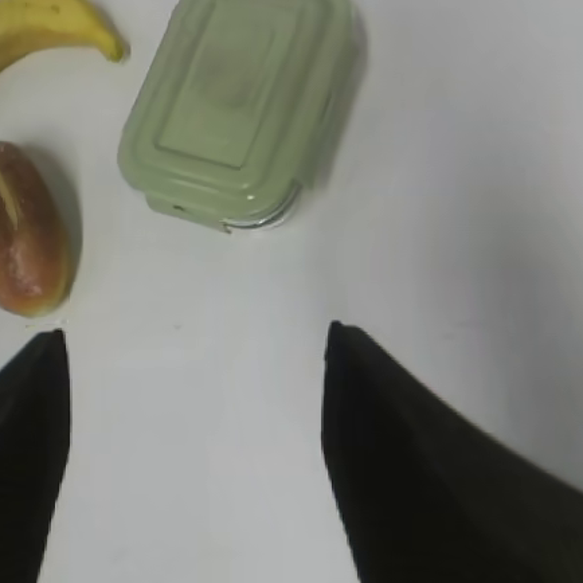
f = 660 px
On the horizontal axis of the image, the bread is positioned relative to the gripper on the left.
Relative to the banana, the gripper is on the right.
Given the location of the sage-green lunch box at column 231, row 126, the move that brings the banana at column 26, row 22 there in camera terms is 134 mm to the right, 88 mm down and 109 mm back.
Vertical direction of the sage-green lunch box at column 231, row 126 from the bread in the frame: up
